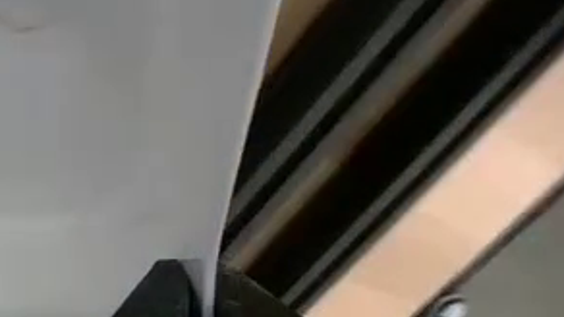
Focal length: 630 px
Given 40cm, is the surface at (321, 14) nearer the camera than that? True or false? True.
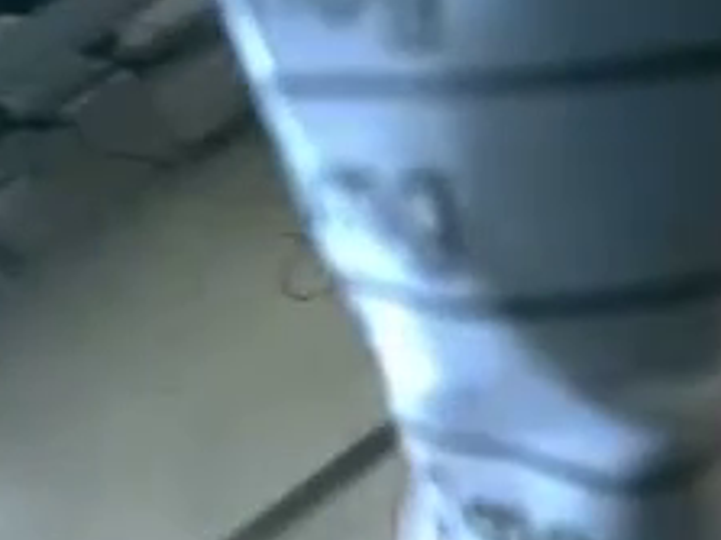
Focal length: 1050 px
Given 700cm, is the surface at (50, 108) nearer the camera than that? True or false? True.
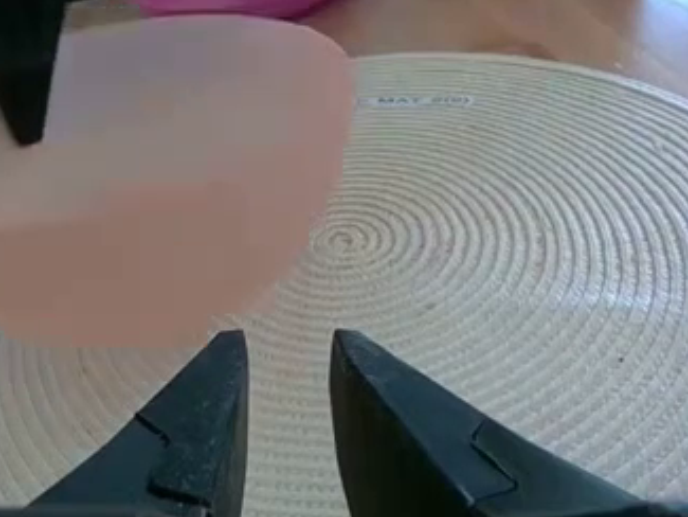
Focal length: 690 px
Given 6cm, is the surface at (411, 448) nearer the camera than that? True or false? False.
